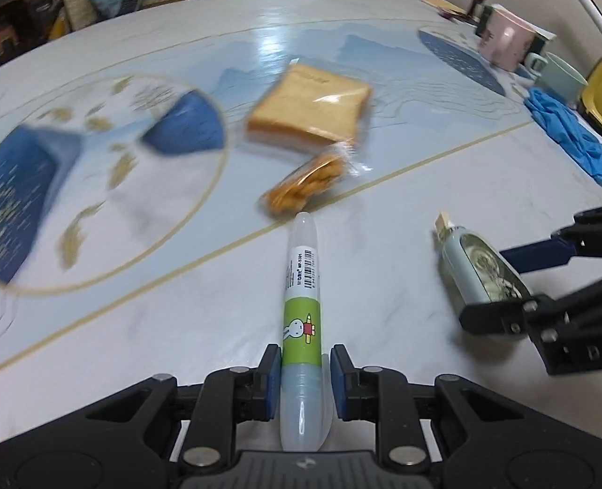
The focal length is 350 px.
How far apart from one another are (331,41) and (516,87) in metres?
0.309

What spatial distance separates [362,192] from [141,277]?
0.162 meters

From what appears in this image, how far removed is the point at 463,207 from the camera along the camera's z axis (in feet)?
0.857

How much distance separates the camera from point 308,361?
0.496ft

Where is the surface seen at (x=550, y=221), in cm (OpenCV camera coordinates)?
(23.8, -2.6, 27.5)

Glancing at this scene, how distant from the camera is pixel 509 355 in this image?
195 millimetres

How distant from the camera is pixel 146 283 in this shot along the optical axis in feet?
0.628

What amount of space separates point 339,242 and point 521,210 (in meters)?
0.185

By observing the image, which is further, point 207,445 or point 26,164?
point 26,164

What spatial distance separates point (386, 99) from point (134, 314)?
0.301m

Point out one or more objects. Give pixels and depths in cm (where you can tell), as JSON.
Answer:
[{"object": "glue pen", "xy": [301, 304], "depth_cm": 17.1}, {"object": "round tabletop", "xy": [402, 285], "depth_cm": 21.3}, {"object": "small clear packet", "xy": [304, 184]}, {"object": "clear bag", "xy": [308, 107]}, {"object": "pink mug", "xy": [505, 39], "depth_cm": 40.7}, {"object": "pale green mug", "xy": [561, 72], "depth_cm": 37.7}]

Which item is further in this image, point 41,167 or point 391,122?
point 391,122

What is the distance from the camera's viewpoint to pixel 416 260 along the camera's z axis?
0.226m

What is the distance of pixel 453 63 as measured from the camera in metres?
0.433

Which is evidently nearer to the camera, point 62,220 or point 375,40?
point 62,220

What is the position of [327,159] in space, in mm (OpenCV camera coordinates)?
(17, -56, 226)

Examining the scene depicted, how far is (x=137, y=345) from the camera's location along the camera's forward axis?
0.171 meters

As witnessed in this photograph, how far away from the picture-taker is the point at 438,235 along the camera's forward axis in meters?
0.235
